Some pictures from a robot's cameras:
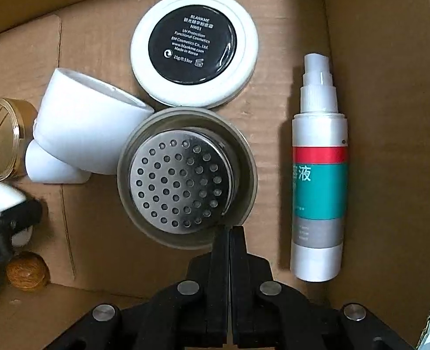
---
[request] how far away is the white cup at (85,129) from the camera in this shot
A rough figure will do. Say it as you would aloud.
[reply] Twelve centimetres.
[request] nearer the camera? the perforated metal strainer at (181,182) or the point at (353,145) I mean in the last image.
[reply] The perforated metal strainer at (181,182).
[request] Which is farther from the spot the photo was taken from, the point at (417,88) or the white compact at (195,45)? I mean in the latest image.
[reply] The white compact at (195,45).
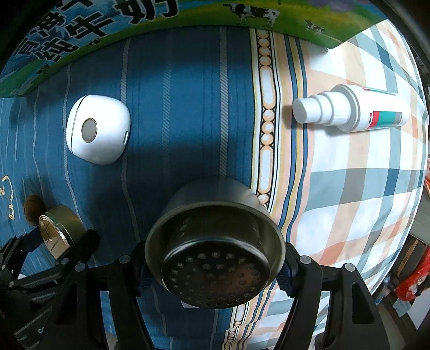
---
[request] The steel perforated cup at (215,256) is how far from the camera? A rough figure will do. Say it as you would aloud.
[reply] Six centimetres.
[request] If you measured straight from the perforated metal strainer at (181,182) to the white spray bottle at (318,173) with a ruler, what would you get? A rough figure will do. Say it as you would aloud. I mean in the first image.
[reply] Seven centimetres.
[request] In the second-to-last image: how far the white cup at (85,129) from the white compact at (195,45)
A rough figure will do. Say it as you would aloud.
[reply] Seven centimetres.
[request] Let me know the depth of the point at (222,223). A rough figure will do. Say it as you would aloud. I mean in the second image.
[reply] Seven centimetres.
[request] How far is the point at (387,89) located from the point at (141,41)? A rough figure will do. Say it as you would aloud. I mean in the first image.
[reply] Thirteen centimetres.
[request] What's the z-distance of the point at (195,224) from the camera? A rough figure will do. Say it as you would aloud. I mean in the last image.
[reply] Seven centimetres.
